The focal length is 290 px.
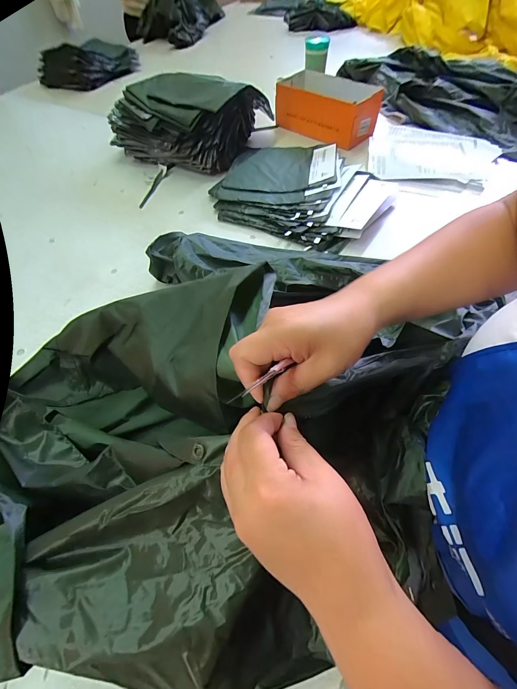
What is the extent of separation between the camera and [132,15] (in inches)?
56.79

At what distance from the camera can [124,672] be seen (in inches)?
9.90

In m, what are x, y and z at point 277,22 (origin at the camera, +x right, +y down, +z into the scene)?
(0.126, -2.128, 1.901)

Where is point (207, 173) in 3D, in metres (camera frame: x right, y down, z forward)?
(-0.146, -0.493, 0.831)

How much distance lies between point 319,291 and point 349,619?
0.48 meters

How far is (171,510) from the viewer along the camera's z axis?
258 mm

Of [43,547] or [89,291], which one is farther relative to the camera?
[89,291]

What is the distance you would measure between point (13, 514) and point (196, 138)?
34.20 inches

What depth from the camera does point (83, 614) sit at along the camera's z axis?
257 millimetres

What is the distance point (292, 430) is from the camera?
20.7 cm

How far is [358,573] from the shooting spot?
0.492 feet

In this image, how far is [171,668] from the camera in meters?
0.24

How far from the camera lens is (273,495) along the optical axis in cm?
15.3

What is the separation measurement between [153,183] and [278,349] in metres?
0.82

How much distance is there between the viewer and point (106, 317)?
0.40 m

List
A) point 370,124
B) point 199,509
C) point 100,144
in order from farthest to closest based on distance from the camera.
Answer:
point 100,144
point 370,124
point 199,509

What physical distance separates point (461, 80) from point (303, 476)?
1.66 meters

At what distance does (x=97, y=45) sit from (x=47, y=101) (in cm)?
31.7

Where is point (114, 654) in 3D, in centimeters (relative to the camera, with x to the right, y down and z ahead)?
(-12.2, 26.2, 24.3)

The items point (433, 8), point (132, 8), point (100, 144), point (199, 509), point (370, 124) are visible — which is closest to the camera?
point (199, 509)

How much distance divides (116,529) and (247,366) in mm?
207

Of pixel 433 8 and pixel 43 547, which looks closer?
pixel 43 547
